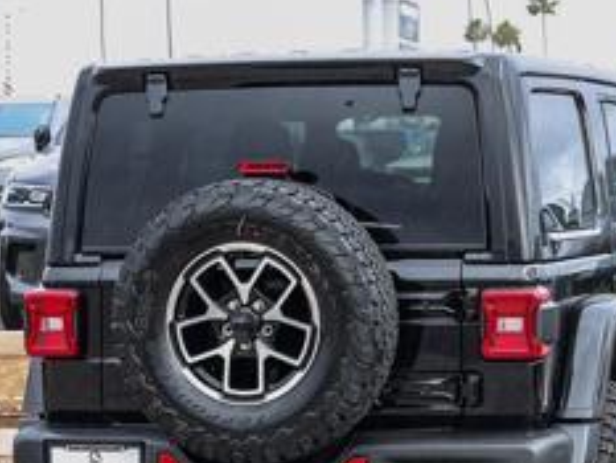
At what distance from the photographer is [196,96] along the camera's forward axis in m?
7.76

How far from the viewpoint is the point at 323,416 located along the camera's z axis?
23.5ft

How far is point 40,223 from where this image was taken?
1557 cm

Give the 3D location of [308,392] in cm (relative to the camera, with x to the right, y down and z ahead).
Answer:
(0, 47, 718)

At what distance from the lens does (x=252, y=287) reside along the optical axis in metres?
7.27

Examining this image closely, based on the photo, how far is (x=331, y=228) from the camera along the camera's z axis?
281 inches

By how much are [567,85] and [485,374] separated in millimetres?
1308

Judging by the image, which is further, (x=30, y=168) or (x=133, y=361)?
(x=30, y=168)

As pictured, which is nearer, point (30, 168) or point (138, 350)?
point (138, 350)

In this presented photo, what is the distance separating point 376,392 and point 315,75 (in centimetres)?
106

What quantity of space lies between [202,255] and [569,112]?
64.0 inches

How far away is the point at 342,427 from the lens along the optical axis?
23.6 feet

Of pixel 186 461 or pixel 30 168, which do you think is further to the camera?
pixel 30 168

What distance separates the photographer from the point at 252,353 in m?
7.27

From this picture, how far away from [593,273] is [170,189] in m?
1.38

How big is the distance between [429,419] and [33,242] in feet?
28.1

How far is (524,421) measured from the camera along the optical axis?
736cm

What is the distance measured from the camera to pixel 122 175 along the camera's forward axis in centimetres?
782

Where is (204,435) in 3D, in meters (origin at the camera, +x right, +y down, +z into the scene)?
(-0.30, 0.60, 7.28)

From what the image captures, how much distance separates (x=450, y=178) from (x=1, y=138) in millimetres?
20560

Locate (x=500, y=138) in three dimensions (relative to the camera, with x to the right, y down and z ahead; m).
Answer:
(0.58, -0.28, 7.42)
